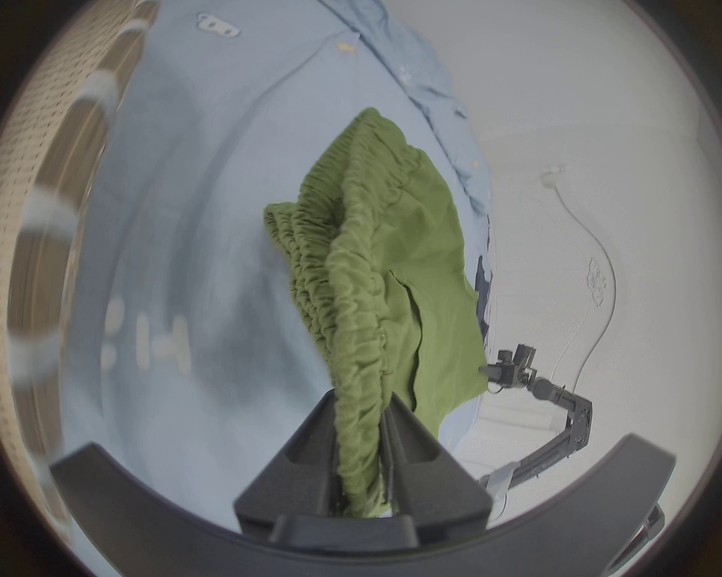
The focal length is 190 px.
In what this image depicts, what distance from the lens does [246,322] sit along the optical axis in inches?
4.02

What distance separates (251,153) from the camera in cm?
10.0

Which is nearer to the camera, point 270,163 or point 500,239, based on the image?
point 270,163

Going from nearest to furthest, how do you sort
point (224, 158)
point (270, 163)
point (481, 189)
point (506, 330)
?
1. point (224, 158)
2. point (270, 163)
3. point (481, 189)
4. point (506, 330)

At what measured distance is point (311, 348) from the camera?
0.449ft

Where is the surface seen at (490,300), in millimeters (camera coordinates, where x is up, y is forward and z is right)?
(-58, 870, 655)

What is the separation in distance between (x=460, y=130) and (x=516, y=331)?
2.794ft

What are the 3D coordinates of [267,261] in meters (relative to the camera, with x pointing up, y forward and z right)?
(0.017, 0.112, -0.057)

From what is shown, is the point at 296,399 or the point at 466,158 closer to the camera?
the point at 296,399

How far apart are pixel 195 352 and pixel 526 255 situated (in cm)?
118.1

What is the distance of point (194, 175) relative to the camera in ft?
0.249

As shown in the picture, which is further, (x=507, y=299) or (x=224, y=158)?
(x=507, y=299)

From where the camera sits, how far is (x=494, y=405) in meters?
0.717

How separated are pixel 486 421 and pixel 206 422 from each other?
42.74 inches

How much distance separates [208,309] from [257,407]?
0.068m

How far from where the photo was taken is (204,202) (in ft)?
0.271

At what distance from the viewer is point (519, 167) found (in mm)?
898

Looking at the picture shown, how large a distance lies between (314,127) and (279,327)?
166mm

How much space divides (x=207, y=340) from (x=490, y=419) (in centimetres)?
110.3

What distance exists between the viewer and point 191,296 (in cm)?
8.0

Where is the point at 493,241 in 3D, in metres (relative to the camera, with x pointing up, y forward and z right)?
(0.259, 0.924, 0.730)

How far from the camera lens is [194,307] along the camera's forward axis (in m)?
0.081

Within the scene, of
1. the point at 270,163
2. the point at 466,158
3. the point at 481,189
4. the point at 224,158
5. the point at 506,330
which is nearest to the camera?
the point at 224,158
